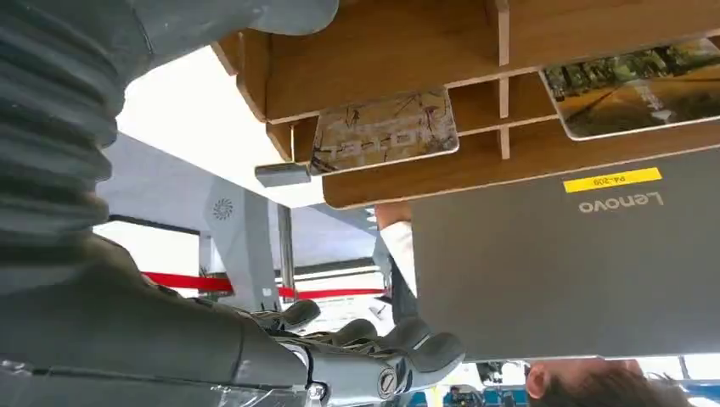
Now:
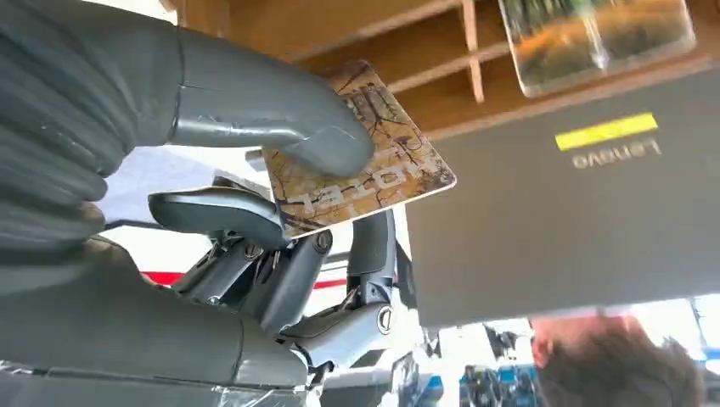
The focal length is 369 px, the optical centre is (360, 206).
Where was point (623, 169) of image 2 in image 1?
[627, 217]
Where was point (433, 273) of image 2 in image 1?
[437, 307]
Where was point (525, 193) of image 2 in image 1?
[532, 234]
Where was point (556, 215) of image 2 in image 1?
[561, 258]
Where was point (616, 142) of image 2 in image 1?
[622, 191]
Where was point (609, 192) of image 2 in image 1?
[612, 240]
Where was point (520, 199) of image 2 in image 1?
[526, 239]
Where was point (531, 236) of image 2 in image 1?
[535, 277]
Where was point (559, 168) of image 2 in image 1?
[566, 211]
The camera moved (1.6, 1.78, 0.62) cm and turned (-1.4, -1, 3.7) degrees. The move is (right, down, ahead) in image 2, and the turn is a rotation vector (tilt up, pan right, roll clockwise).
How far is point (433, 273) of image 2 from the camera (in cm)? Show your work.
In image 1: (437, 307)
Lens distortion: small
Corrected for the turn = (437, 307) rotated by (1.4, 1, -3.7) degrees = (449, 292)
Shift in y = 292 − 273 = 19 px
Pixels from centre = 292 − 206 = 86 px
Depth = (focal length × move down − pixels from centre × move ahead) / shift = (369 × 1.78 − 86 × 0.62) / 19 = (656.82 − 53.32) / 19 = 603.5 / 19 = 31.8 cm
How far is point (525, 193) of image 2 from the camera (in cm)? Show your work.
In image 1: (532, 234)
Lens distortion: small
Corrected for the turn = (532, 234) rotated by (1.4, 1, -3.7) degrees = (541, 214)
Shift in y = 214 − 193 = 21 px
Pixels from centre = 214 − 206 = 8 px
Depth = (focal length × move down − pixels from centre × move ahead) / shift = (369 × 1.78 − 8 × 0.62) / 21 = (656.82 − 4.96) / 21 = 651.86 / 21 = 31.0 cm
